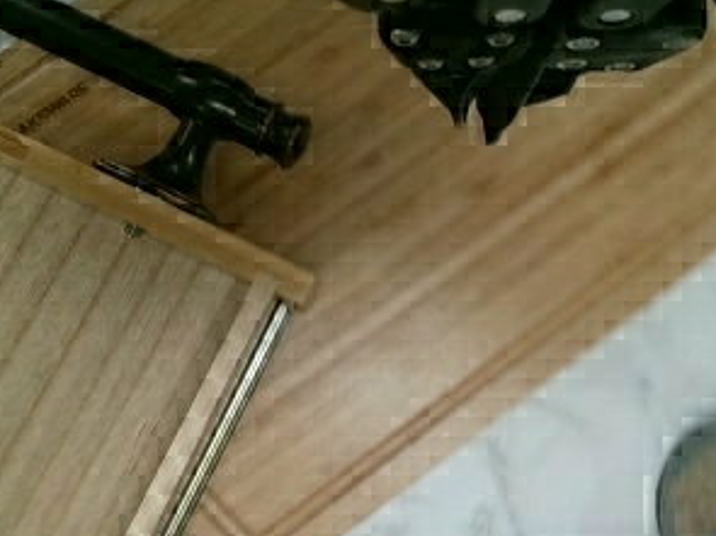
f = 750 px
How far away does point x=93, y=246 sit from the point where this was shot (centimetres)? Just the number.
35.5
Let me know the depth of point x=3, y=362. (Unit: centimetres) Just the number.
34.8
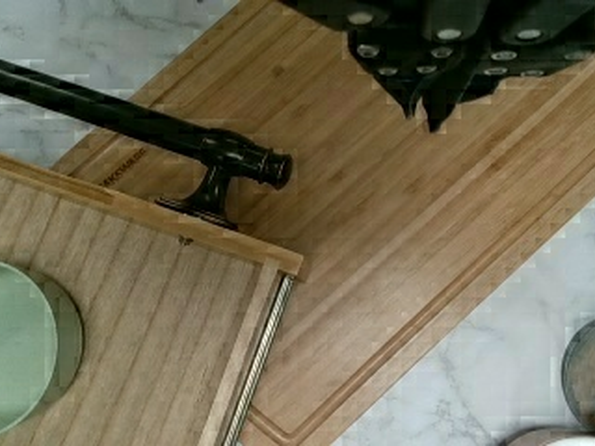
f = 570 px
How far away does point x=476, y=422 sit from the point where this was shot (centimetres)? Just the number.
40.6
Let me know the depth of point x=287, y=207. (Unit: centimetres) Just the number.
43.3
